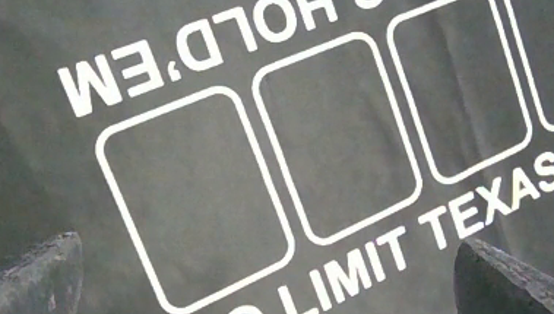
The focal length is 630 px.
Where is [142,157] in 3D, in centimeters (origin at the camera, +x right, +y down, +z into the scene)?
(-6.1, 0.0, 28.8)

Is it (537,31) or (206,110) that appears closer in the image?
(206,110)

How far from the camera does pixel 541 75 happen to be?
0.36 meters

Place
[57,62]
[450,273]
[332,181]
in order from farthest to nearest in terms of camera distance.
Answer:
[450,273] > [332,181] > [57,62]

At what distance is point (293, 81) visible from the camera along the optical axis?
12.26 inches

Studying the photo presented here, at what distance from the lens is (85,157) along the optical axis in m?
0.28

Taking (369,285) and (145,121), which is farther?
(369,285)

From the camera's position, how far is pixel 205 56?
0.973 ft

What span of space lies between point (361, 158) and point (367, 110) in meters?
0.03

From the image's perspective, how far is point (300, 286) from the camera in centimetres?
31.6

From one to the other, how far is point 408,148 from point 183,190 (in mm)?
121

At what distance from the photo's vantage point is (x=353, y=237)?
325 mm

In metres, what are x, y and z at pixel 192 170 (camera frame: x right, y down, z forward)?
(-0.039, 0.006, 0.296)

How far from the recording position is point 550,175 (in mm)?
367

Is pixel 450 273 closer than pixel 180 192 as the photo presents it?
No

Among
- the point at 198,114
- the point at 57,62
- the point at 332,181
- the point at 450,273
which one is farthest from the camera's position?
the point at 450,273

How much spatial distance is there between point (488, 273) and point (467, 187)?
0.23m

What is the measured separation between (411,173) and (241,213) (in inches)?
3.75

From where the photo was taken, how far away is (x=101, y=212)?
28.2 cm

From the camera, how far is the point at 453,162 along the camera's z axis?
1.130 feet

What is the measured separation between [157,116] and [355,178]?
10.6 cm

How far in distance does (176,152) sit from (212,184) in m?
0.02

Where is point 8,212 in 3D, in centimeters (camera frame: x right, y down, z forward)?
(-11.5, 2.4, 26.9)
